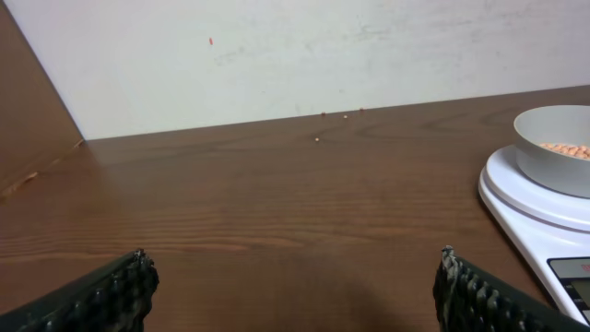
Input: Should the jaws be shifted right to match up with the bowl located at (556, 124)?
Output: yes
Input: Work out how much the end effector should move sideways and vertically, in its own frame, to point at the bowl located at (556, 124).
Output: right: 28.5 centimeters, down: 3.0 centimeters
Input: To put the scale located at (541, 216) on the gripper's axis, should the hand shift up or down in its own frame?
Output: down
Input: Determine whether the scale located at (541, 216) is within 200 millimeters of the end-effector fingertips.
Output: no
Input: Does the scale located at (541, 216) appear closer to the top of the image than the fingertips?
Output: yes
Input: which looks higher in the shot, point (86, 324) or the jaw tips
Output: the jaw tips
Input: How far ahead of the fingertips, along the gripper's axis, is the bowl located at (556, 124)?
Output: ~24.2 centimeters
